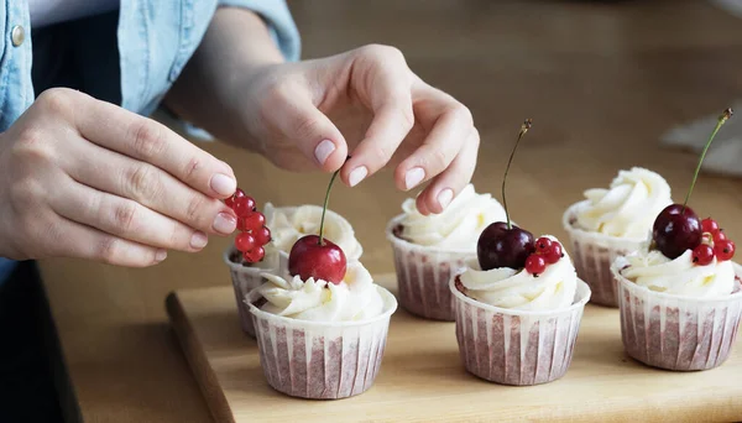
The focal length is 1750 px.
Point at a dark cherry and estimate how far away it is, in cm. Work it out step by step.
Location: (503, 246)
Opposite edges: (476, 250), (533, 243)
Size in pixels = √((533 − 476)² + (250 − 243)²) = 57 px
Real size ≈ 2.6 cm
Depth = focal length × real size / size in pixels = 1750 × 2.6 / 57 = 79.8 cm
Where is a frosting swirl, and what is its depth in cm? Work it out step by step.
Location: (323, 297)
Opposite edges: (264, 297), (381, 297)
Size in pixels = 381 − 264 = 117 px
Real size ≈ 5.2 cm
Depth = focal length × real size / size in pixels = 1750 × 5.2 / 117 = 77.8 cm
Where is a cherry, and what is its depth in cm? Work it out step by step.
Location: (318, 252)
Opposite edges: (315, 278), (335, 171)
Size in pixels = √((335 − 315)² + (278 − 171)²) = 109 px
Real size ≈ 4.9 cm
Depth = focal length × real size / size in pixels = 1750 × 4.9 / 109 = 78.7 cm
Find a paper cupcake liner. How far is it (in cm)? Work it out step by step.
Location: (322, 353)
Opposite edges: (260, 354), (383, 350)
Size in pixels = √((383 − 260)² + (354 − 350)²) = 123 px
Real size ≈ 5.5 cm
Depth = focal length × real size / size in pixels = 1750 × 5.5 / 123 = 78.3 cm
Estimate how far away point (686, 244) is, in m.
0.814
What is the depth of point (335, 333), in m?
0.773
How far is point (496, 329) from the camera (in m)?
0.797
